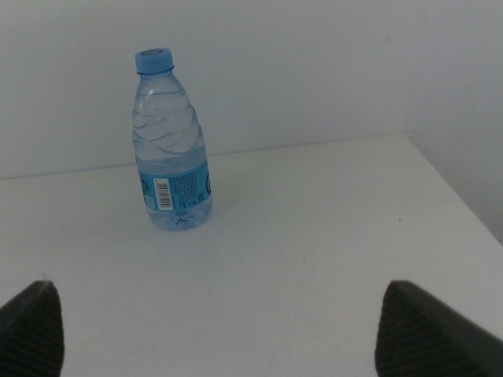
Question: Relative to my fingertips, how far to the side is the bottle (m)? Just the number. Positive means right.
Answer: -0.029

Question: How far must I push the gripper forward so the fingertips line up with the bottle (m)? Just the number.
Answer: 0.336

